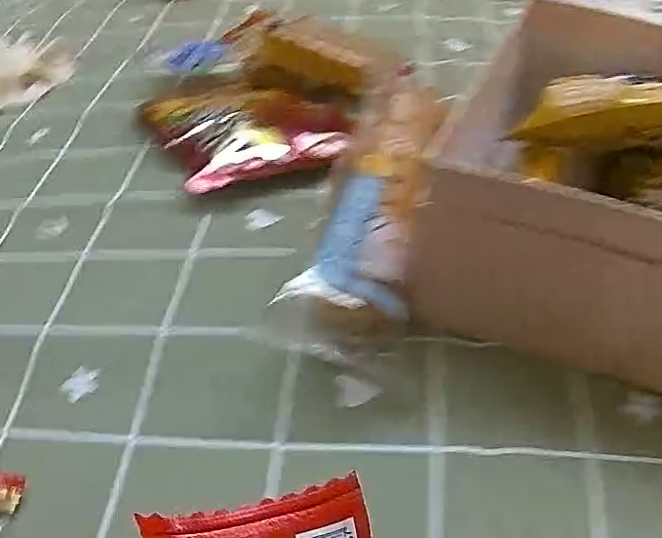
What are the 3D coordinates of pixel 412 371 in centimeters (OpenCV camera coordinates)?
(2.8, 3.5, 24.9)

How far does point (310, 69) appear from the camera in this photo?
0.41 metres

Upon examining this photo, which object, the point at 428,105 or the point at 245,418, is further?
the point at 428,105

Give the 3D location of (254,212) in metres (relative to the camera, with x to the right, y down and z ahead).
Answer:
(-0.034, -0.026, 0.330)

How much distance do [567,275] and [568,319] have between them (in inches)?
0.70

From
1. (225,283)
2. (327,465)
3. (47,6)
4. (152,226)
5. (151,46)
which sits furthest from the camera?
(47,6)

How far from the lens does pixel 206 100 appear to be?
0.40m

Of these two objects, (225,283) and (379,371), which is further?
(225,283)

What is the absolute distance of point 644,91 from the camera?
1.061 ft

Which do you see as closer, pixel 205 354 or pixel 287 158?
pixel 205 354

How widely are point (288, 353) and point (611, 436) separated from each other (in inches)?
4.60

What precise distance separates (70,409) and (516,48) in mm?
261

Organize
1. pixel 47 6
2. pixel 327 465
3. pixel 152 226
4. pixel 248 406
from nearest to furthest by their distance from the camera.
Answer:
pixel 327 465
pixel 248 406
pixel 152 226
pixel 47 6

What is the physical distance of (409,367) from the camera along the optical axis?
0.25 m

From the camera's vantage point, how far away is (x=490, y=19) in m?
0.52

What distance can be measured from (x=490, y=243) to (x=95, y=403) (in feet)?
0.48

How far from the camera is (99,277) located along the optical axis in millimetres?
301

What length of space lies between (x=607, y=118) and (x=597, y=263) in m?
0.12

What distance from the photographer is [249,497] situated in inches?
8.44

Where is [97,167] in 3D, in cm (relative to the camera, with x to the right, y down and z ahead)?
(-12.3, -5.8, 37.6)

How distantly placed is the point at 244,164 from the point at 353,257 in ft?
0.39

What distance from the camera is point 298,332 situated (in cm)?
26.7

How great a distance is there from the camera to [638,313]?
0.736 feet
